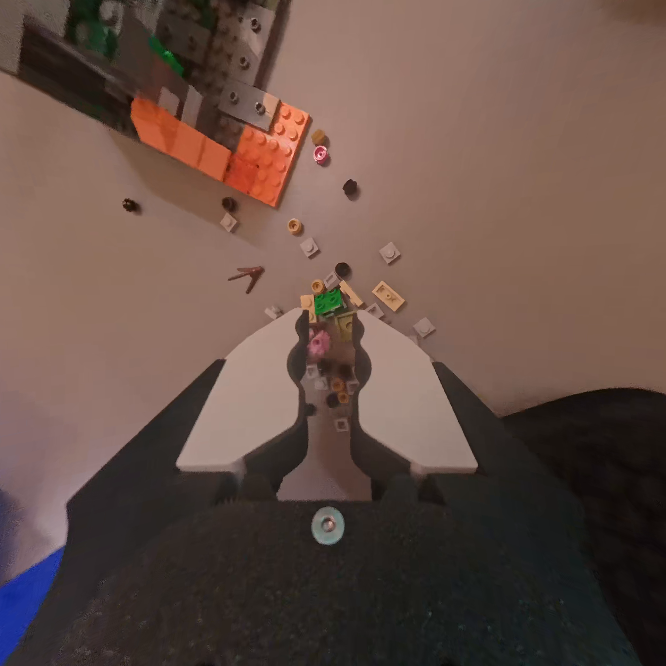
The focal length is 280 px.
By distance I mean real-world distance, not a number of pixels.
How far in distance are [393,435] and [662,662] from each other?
0.652 feet

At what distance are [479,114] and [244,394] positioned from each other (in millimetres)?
156

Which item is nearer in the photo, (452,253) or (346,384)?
(452,253)

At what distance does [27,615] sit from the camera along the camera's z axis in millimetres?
188

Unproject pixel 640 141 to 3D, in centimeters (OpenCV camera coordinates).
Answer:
(12.7, -7.9, 11.6)

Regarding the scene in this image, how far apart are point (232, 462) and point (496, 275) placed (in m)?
0.139

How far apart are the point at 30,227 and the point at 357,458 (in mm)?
281

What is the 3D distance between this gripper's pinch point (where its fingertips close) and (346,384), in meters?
0.045

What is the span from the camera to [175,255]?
17.8cm

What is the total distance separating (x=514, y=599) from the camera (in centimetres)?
4.1

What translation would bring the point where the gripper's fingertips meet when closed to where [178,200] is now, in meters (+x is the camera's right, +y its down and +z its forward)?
(-0.093, -0.072, 0.027)

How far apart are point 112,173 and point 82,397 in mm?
168

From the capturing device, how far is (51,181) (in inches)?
7.49

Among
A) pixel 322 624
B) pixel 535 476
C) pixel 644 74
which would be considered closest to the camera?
pixel 322 624

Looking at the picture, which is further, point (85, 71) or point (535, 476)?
point (85, 71)

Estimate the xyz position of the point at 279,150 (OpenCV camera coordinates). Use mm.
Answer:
(-28, -96, 148)

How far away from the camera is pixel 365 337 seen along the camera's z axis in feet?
0.345

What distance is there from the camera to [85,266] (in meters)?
0.197

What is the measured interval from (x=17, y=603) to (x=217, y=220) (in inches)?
11.96

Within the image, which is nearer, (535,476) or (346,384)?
(535,476)

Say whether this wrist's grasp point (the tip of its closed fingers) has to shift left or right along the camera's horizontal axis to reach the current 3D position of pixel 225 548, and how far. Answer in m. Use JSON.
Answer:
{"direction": "left", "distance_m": 0.016}

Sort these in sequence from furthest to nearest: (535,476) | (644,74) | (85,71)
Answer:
(85,71) > (644,74) > (535,476)

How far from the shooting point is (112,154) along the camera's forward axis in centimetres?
17.6

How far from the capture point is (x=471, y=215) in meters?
0.135

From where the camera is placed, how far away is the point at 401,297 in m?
0.150

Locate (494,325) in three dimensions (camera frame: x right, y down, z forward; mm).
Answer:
(81, -4, 141)

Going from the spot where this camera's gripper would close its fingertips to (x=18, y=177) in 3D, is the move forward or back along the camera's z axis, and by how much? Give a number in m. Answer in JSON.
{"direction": "forward", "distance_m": 0.053}
